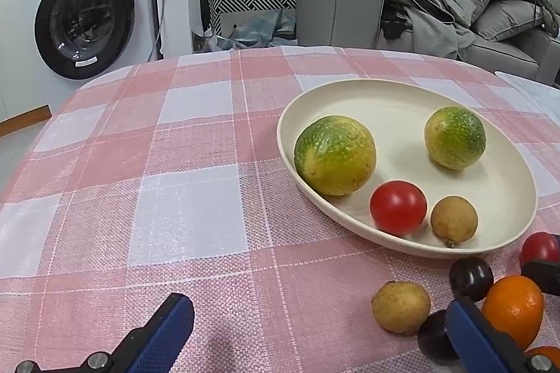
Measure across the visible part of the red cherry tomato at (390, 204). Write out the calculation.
Actual span: about 3.1 cm
Endpoints: (371, 198), (424, 217)
Span in pixels = sqrt((424 - 371)^2 + (217 - 198)^2) = 56 px
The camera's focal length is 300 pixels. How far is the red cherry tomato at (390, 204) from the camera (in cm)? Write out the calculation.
Depth = focal length * actual span / span in pixels = 300 * 3.1 / 56 = 16.6 cm
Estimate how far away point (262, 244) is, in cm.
16.3
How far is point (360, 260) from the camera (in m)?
0.161
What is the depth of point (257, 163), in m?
0.209
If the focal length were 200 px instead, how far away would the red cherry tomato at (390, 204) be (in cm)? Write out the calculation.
Depth = focal length * actual span / span in pixels = 200 * 3.1 / 56 = 11.1 cm
